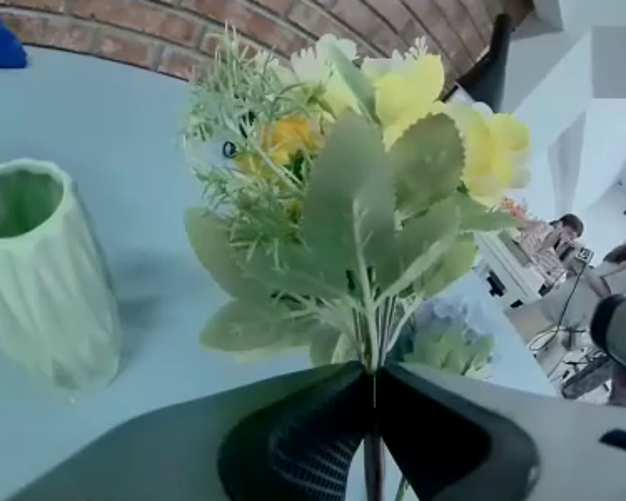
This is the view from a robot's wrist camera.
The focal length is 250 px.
**In this image, which is closer: the point at (x=464, y=398) or the point at (x=479, y=212)?**
the point at (x=464, y=398)

**Check whether the distance from the camera to the point at (x=464, y=264) is below 20 cm. Reply YES or NO.**
YES

**What's the camera's distance to the point at (x=511, y=45)?**
45.9 cm

**the depth at the point at (x=292, y=271)?**
10.2 cm

**Not the pixel distance, the real one: how far is the point at (x=526, y=146) from the point at (x=378, y=212)?**
8.0 cm

**distance camera the point at (x=526, y=146)**
8.4 cm

